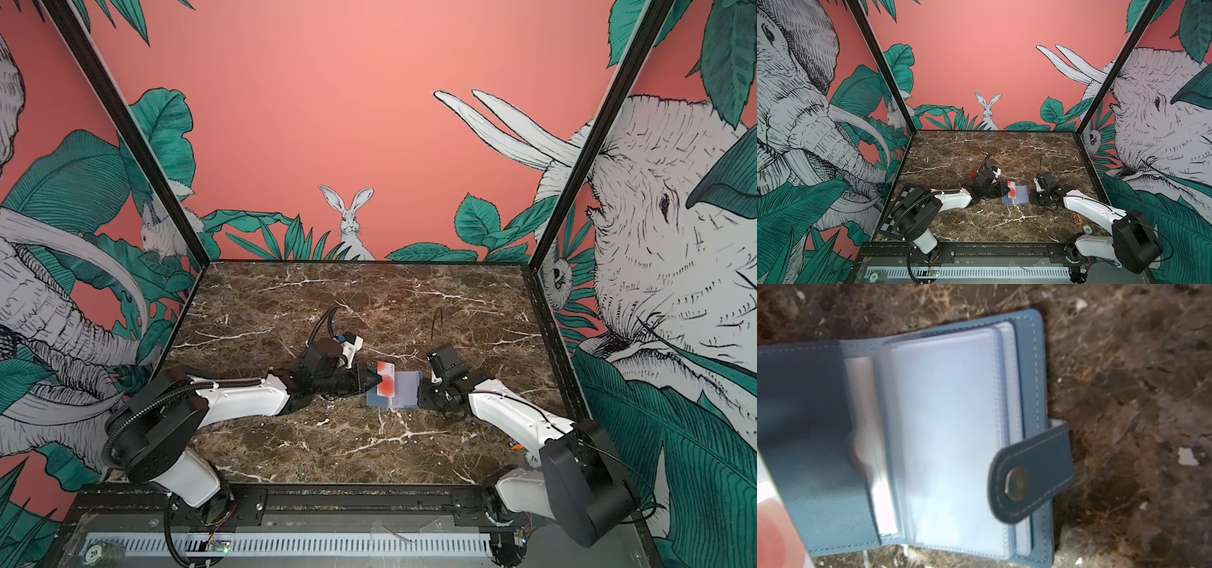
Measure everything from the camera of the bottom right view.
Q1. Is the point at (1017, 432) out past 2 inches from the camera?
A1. Yes

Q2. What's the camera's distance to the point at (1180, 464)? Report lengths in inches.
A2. Roughly 3.6 inches.

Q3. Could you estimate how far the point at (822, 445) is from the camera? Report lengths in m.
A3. Somewhere near 0.147 metres.

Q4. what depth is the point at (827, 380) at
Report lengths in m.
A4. It's 0.143 metres away.

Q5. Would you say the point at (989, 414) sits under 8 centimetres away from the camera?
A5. No

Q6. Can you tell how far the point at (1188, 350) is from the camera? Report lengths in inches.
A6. The depth is 3.4 inches.

